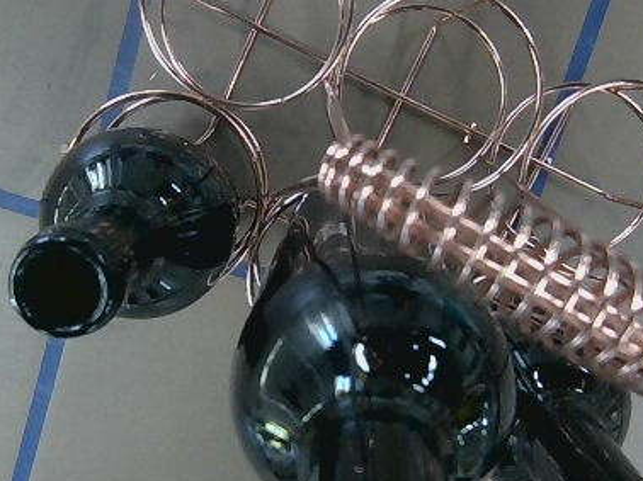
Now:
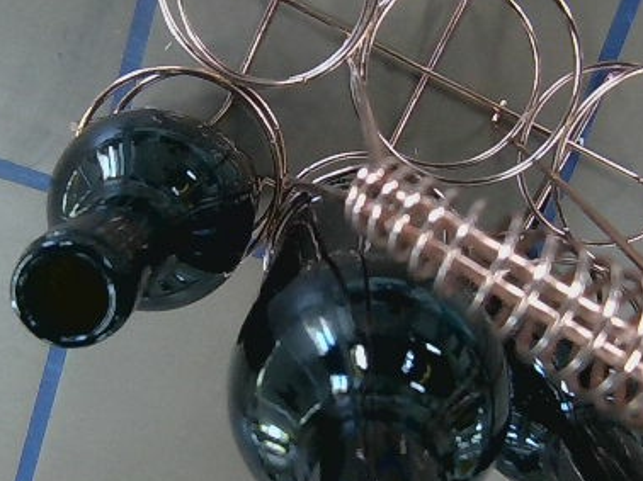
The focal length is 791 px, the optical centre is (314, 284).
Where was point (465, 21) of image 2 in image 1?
[434, 49]
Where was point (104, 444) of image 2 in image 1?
[94, 464]
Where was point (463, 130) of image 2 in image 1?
[437, 151]
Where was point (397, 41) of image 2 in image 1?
[371, 69]
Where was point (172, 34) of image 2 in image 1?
[157, 61]
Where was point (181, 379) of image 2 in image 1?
[168, 398]
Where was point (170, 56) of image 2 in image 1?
[156, 83]
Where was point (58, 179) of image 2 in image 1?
[49, 193]
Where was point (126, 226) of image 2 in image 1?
[114, 232]
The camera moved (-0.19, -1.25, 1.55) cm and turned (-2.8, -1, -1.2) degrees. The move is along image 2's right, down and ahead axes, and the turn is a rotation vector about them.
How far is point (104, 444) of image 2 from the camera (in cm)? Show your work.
In image 1: (94, 464)
Lens distortion: small
With the camera's turn undone = (94, 464) rotated by (2.8, 1, 1.2) degrees = (108, 419)
Parallax in y = 419 - 444 = -25 px
Pixels from centre = 419 - 284 = 135 px
Depth = (focal length × move down - pixels from centre × move ahead) / parallax = (791 × (-1.25) - 135 × 1.55) / (-25) = (-988.75 - 209.25) / (-25) = -1198 / (-25) = 47.9 cm
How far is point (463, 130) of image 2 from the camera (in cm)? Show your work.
In image 1: (437, 151)
Lens distortion: small
With the camera's turn undone = (437, 151) rotated by (2.8, 1, 1.2) degrees = (456, 113)
Parallax in y = 113 - 130 = -17 px
Pixels from centre = 113 - 284 = -171 px
Depth = (focal length × move down - pixels from centre × move ahead) / parallax = (791 × (-1.25) - (-171) × 1.55) / (-17) = (-988.75 - (-265.05)) / (-17) = -723.7 / (-17) = 42.6 cm
